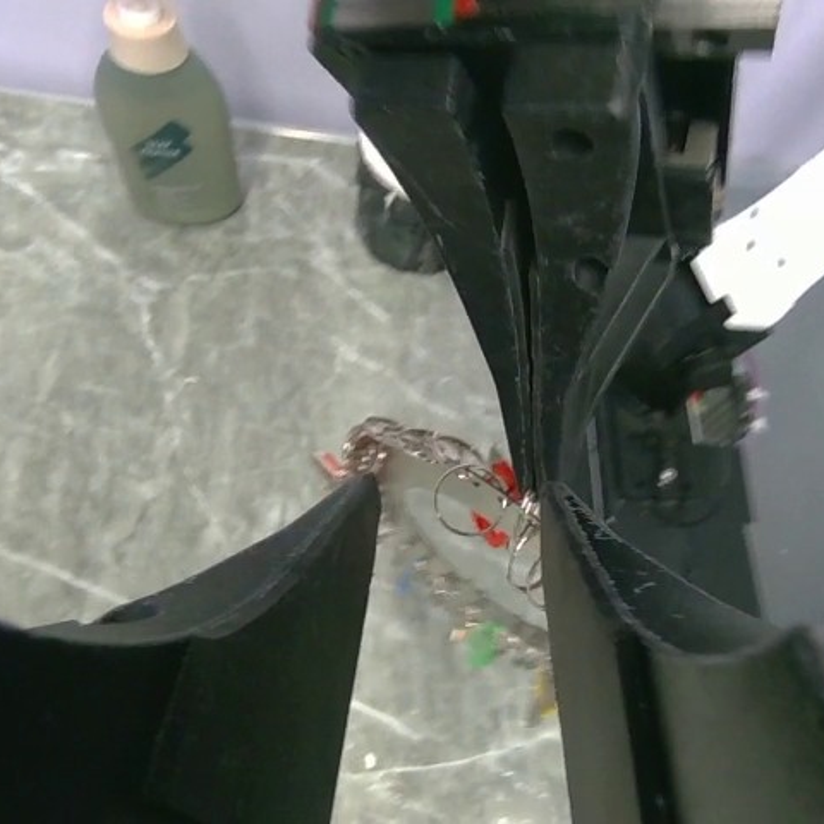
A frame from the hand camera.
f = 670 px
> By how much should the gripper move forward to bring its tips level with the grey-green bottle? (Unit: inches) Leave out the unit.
14.3
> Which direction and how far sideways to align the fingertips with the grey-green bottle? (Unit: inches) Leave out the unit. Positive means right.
-8.4
